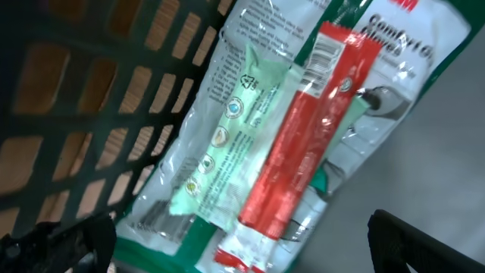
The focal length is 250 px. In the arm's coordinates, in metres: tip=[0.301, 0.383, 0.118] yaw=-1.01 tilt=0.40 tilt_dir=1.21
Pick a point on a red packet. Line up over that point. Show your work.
Red packet: pixel (304, 144)
Going straight down, the gripper lands at: (261, 185)
Error right in the image ≈ 0.023 m
Error up in the image ≈ 0.025 m
Image right, in the arm's axes = (cos(yaw), sin(yaw)) = (cos(-1.01), sin(-1.01)) = (0.532, -0.847)
Image up, in the arm's axes = (-sin(yaw), cos(yaw)) = (0.847, 0.532)
Move = error right × image right + error up × image up = 0.023 × (0.532, -0.847) + 0.025 × (0.847, 0.532) = (0.033, -0.006) m
New position = tip + move = (0.301, 0.383) + (0.033, -0.006) = (0.334, 0.377) m
Distance to move = √(0.033² + (-0.006)²) = 0.034 m
Lined up before the move (within 0.02 m)? 0.034 ≥ 0.02, so no
